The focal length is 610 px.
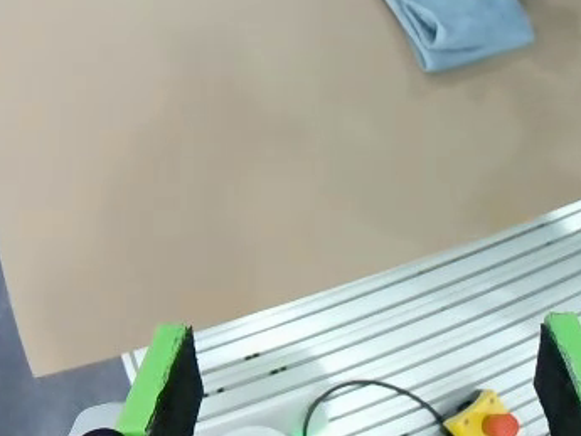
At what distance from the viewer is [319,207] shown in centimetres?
71.9

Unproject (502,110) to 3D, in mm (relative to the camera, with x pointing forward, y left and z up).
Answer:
(749, -274, 138)

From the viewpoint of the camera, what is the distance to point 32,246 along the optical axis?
2.280ft

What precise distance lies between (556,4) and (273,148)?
0.459 meters

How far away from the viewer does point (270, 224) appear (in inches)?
28.09

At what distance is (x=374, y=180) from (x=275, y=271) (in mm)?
161

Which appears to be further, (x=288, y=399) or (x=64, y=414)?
(x=64, y=414)

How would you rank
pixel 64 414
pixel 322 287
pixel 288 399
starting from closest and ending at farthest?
pixel 322 287 < pixel 288 399 < pixel 64 414

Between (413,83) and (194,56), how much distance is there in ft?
0.914

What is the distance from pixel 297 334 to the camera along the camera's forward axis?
2.728 ft

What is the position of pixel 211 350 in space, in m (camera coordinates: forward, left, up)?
(0.826, 0.111, -0.183)

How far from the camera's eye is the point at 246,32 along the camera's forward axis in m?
0.747

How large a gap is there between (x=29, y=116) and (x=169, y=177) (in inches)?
7.94

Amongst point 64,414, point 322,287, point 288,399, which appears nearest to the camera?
point 322,287

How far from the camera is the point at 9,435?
4.851ft

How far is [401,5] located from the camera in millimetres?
750

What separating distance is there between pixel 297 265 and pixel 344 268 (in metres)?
0.055

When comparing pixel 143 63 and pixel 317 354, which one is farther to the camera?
pixel 317 354

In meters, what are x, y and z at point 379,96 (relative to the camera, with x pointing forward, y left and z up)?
(0.744, -0.110, 0.151)

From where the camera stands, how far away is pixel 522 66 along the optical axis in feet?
2.494

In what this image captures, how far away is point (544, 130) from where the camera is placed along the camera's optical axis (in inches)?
29.43

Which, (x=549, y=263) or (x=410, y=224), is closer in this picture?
(x=410, y=224)

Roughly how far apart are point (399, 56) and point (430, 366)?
430mm
